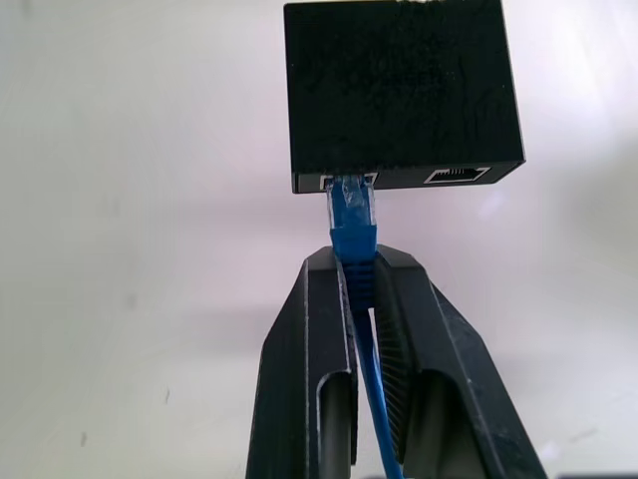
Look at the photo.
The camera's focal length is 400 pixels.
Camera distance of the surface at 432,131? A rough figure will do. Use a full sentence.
The surface at 432,131 sits 9 centimetres from the camera.
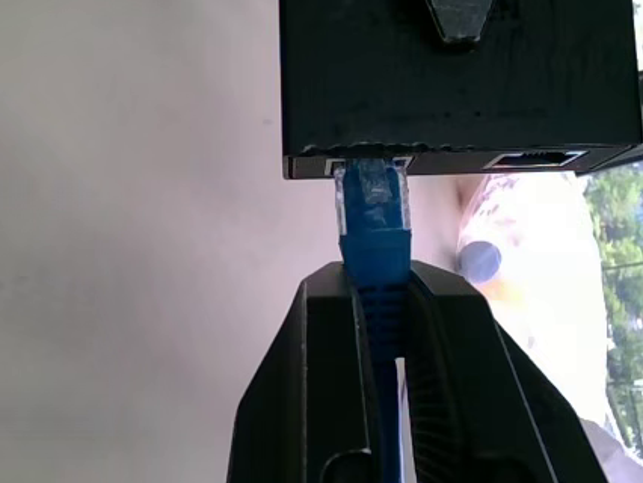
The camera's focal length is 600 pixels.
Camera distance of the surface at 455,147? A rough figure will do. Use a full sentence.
The surface at 455,147 sits 8 centimetres from the camera.
